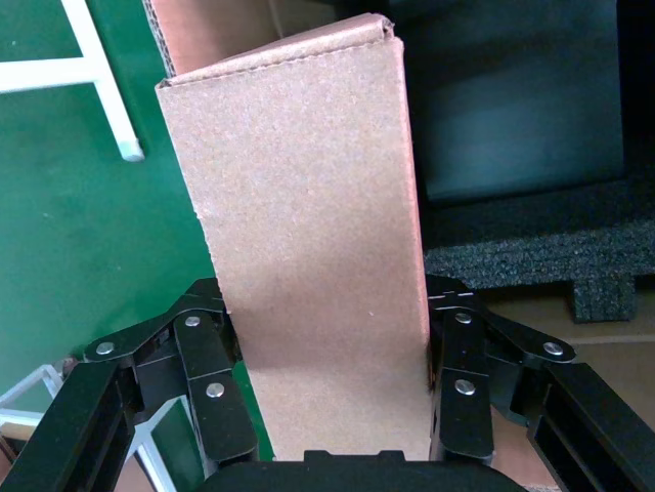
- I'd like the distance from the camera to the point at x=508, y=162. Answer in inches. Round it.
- ~16 inches
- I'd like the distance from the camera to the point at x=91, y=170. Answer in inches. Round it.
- ~52 inches
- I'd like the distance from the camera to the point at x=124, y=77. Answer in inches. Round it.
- ~45 inches
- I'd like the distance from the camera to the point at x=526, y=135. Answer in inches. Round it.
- ~16 inches
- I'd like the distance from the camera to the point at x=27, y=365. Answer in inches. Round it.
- ~78 inches
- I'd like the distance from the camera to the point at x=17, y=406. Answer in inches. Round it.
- ~64 inches
